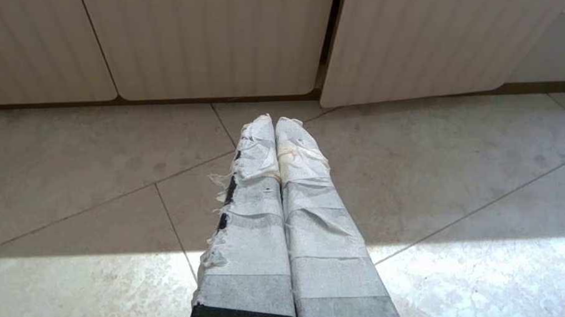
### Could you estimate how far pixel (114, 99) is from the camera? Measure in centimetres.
89.0

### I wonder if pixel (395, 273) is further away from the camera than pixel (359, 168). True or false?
False.

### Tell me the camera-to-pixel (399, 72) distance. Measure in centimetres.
89.0

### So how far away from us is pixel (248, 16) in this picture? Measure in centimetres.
71.2

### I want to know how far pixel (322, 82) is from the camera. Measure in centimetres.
90.8

